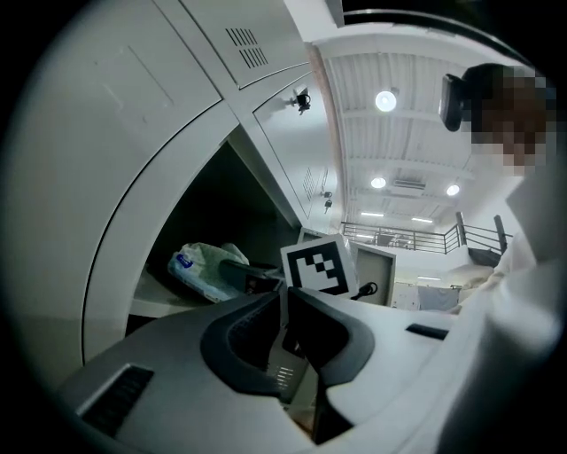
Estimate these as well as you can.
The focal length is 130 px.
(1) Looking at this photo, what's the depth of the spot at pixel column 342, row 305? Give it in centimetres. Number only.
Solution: 7.0
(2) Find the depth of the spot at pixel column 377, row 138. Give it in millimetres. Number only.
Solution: 2766
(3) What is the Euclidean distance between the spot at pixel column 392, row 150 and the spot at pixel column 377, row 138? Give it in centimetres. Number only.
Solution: 56.2
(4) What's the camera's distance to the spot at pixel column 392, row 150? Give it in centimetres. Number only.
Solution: 280.8
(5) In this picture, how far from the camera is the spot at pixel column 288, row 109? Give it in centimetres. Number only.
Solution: 20.0
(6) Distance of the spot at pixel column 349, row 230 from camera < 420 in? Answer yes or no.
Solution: yes
